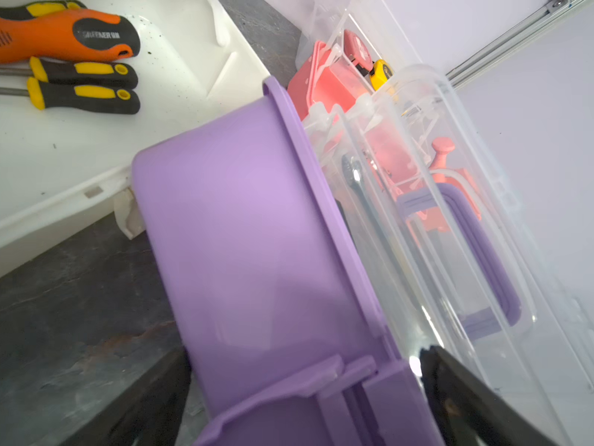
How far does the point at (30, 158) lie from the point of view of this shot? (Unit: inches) Around 6.2 inches.
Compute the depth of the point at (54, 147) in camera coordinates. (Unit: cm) Around 16.7 centimetres.
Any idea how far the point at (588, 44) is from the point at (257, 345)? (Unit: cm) Around 84.7 centimetres.
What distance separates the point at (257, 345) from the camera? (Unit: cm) Around 9.1 centimetres.
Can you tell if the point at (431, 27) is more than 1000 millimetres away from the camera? Nope.
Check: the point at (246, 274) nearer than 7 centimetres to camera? Nope.
